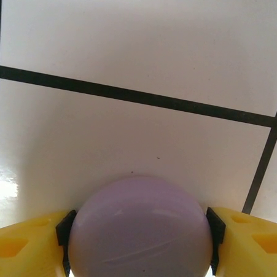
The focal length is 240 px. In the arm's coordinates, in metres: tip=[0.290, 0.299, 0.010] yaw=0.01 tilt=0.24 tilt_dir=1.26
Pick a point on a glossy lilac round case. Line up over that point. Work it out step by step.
Glossy lilac round case: pixel (140, 246)
Where the gripper would land: (139, 221)
Error right in the image ≈ -0.001 m
Error up in the image ≈ 0.002 m
Image right, in the arm's axes = (cos(yaw), sin(yaw)) = (cos(0.01), sin(0.01)) = (1.000, 0.010)
Image up, in the arm's axes = (-sin(yaw), cos(yaw)) = (-0.010, 1.000)
Move = error right × image right + error up × image up = -0.001 × (1.000, 0.010) + 0.002 × (-0.010, 1.000) = (-0.001, 0.002) m
Target = tip + move = (0.290, 0.299) + (-0.001, 0.002) = (0.289, 0.301) m
Distance to move = √((-0.001)² + 0.002²) = 0.002 m
Already lined up (within 0.02 m)? 0.002 < 0.02, so yes
